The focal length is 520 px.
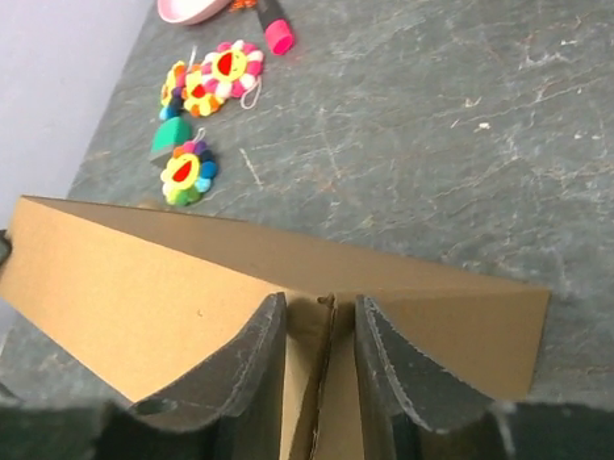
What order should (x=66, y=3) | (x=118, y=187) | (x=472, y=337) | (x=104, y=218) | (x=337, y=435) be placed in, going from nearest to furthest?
1. (x=337, y=435)
2. (x=472, y=337)
3. (x=104, y=218)
4. (x=118, y=187)
5. (x=66, y=3)

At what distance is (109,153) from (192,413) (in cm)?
69.8

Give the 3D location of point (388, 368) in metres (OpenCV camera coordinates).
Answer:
(0.015, 0.025, 0.091)

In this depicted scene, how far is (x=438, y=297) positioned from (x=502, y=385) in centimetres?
9.1

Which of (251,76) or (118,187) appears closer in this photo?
(251,76)

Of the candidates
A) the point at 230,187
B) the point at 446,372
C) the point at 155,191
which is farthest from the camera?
the point at 155,191

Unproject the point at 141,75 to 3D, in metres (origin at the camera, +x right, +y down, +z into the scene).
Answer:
(-0.233, -0.218, 0.735)

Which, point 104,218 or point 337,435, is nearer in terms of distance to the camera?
point 337,435

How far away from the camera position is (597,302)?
0.270m

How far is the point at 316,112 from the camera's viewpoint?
47.1 centimetres

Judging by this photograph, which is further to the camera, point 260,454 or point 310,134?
point 310,134

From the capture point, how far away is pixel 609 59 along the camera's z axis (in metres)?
0.314

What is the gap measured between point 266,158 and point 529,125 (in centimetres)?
24.5

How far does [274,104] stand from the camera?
1.687ft

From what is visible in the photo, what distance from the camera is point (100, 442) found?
3.6cm

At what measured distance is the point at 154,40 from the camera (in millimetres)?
749

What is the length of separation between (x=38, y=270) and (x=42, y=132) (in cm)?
58.7

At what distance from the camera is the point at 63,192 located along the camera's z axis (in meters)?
0.811

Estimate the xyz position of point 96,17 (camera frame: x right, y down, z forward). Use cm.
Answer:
(-33.0, -33.4, 82.0)

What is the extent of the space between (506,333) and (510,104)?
0.181 metres

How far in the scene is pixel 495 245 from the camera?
0.318 metres

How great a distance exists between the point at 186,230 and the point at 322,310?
0.460 ft

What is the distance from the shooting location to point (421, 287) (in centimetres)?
18.2
